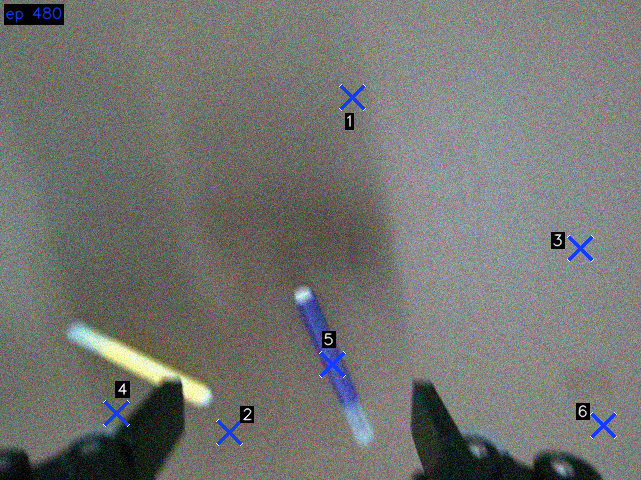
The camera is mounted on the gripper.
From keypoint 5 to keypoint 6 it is 20.3 cm.
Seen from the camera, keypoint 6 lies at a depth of 28.3 cm.
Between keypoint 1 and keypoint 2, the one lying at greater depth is keypoint 2.
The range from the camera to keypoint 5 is 30.2 cm.
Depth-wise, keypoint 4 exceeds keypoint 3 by 8.1 cm.
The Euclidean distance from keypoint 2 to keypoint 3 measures 30.9 cm.
